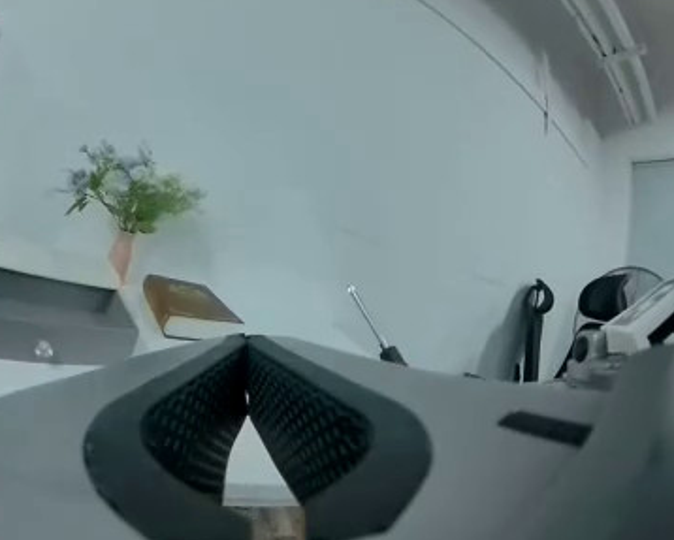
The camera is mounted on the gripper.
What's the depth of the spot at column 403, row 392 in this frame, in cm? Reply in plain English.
Relative to the camera, the spot at column 403, row 392 sits at a depth of 8.2cm.

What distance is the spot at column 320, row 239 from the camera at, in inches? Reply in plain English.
From the viewpoint of this photo, the spot at column 320, row 239 is 36.4in away.

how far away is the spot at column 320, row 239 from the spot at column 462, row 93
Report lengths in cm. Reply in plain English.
distance from the spot at column 462, row 93 to the spot at column 320, row 239 is roughly 97.1cm

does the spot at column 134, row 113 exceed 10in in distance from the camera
Yep.

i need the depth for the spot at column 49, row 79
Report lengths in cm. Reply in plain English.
The spot at column 49, row 79 lies at roughly 39.7cm from the camera.

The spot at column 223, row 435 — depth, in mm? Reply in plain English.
The spot at column 223, row 435 lies at roughly 97mm from the camera.

